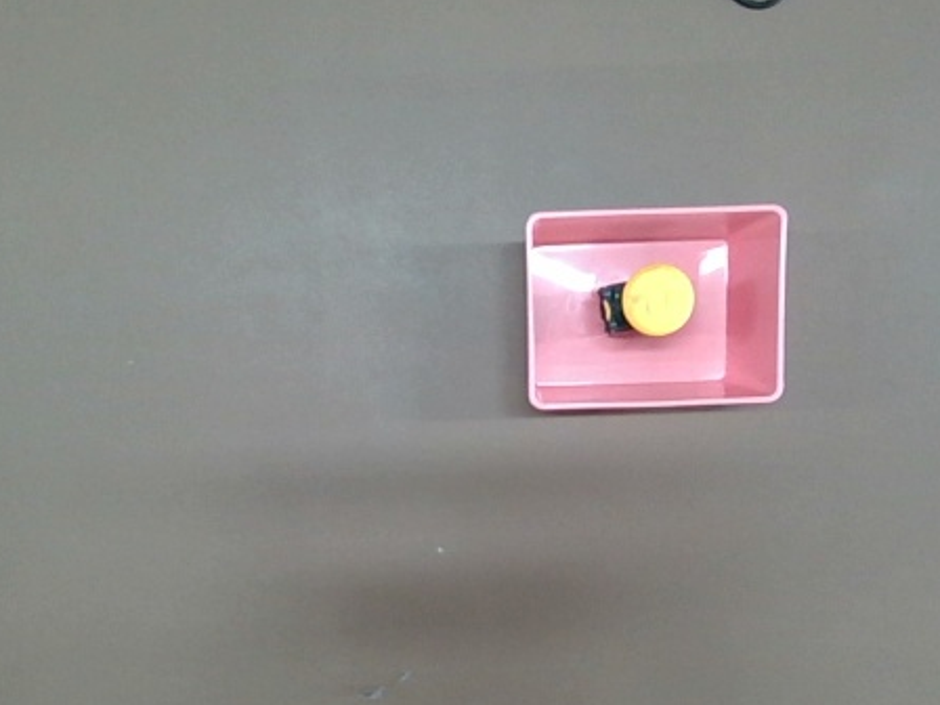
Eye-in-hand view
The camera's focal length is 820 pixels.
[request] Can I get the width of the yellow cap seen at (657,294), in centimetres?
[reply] About 4.0 cm
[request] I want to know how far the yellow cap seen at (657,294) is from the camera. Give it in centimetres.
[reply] About 44.1 cm
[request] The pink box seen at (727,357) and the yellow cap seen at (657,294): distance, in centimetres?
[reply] About 10.9 cm
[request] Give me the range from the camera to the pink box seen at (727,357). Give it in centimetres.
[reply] About 52.3 cm
